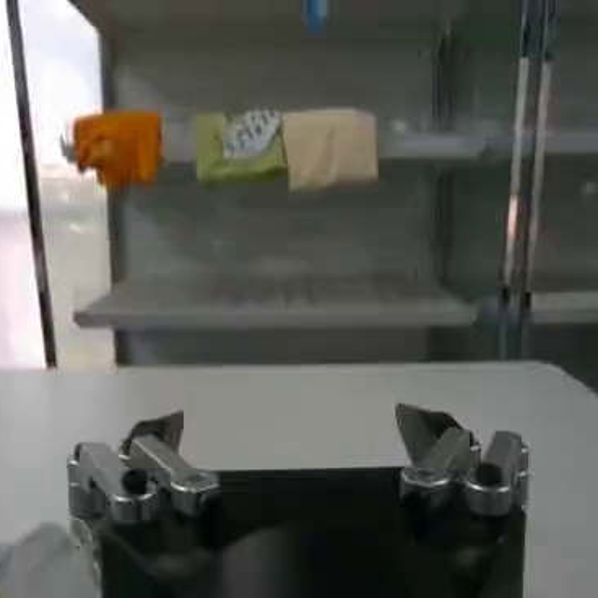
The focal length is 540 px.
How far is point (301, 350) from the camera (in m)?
1.569
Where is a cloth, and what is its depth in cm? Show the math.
Position in the image: (330, 135)
Endpoints: (286, 152), (375, 144)
Size in the image = √((375 − 286)² + (152 − 144)²) = 89 px
Real size ≈ 18.7 cm
Depth = focal length × real size ÷ size in the image = 540 × 18.7 ÷ 89 = 113.5 cm
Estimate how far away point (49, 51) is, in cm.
165.4
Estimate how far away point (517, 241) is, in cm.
104.7
